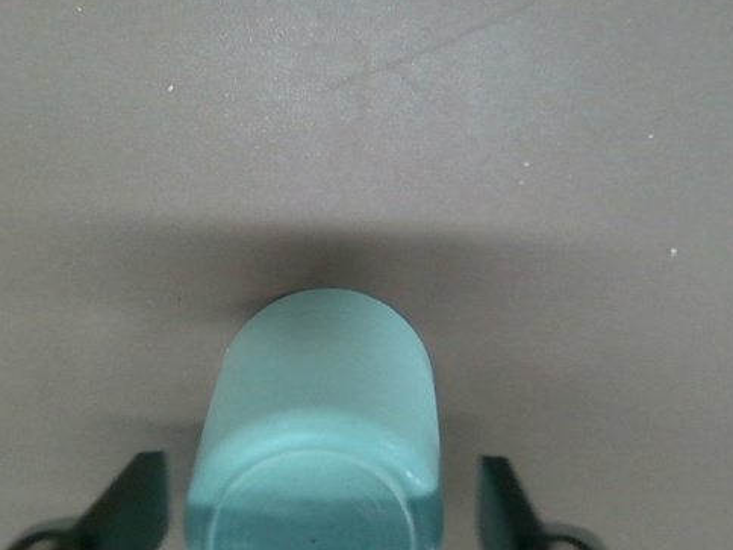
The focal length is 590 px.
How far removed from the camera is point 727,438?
20.9 cm

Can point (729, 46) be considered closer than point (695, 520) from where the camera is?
Yes

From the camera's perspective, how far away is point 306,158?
0.191 meters

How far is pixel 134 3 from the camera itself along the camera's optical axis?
182 mm

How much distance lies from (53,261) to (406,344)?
121 mm

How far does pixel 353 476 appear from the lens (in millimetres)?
118

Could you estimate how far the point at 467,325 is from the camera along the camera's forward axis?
201mm

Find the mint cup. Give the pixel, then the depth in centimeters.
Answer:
[315,464], 11.8 centimeters

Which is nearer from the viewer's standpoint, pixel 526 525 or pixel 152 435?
pixel 526 525

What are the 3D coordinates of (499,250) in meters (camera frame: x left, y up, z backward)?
(-0.044, 0.008, -0.197)

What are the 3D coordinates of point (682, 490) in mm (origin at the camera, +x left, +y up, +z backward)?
(-114, -78, -212)

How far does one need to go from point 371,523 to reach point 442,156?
11.6cm

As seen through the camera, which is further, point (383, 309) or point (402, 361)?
point (383, 309)

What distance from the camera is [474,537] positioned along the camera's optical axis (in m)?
0.215

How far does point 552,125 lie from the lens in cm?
18.9

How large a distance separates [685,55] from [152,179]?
17.8 cm

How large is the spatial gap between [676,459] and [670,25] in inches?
5.88

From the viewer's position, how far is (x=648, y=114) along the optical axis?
0.189 meters
